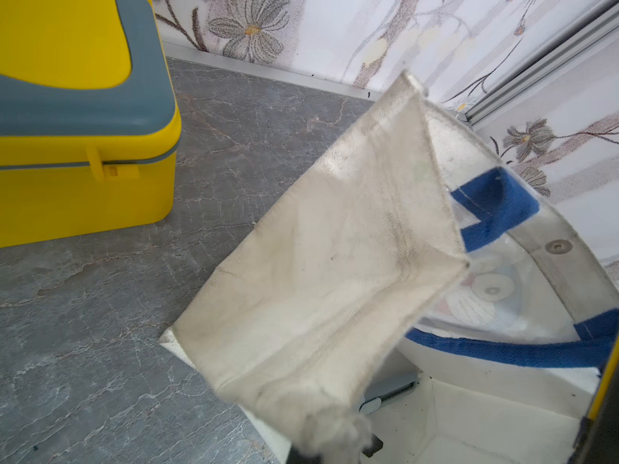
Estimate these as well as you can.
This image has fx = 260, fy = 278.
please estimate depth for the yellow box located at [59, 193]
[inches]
6.3 inches
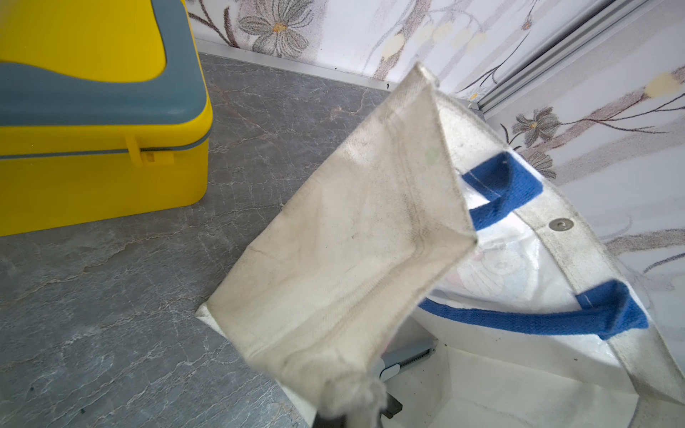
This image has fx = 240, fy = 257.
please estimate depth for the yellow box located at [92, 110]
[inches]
4.6 inches
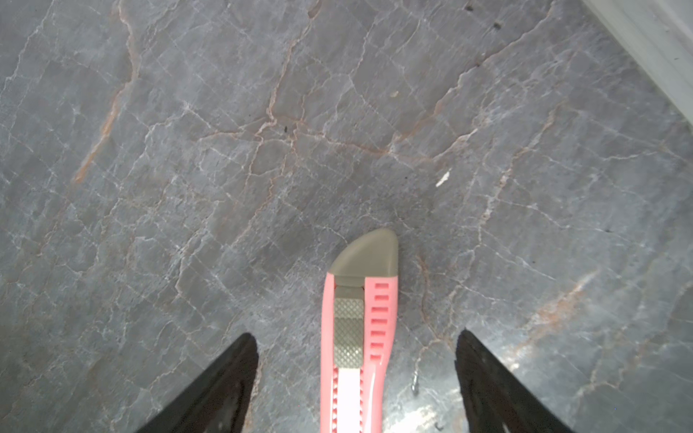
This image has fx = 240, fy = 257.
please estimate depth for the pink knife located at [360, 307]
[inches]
4.3 inches
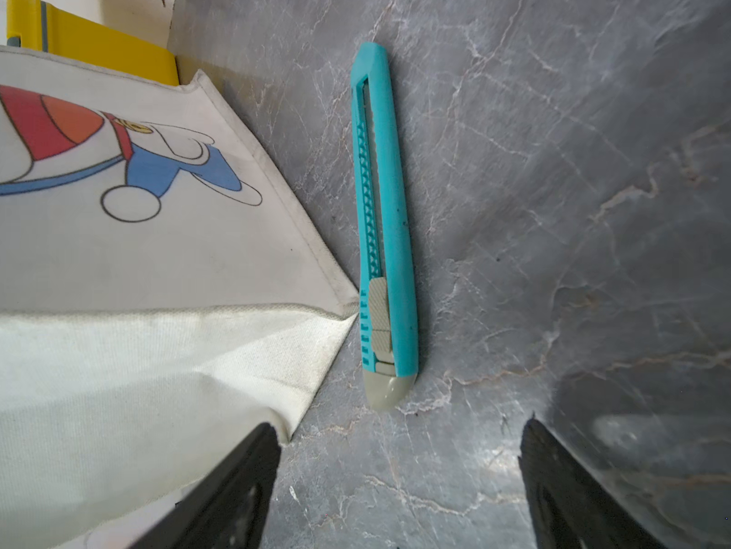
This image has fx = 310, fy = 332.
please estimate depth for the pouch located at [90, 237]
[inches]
5.3 inches
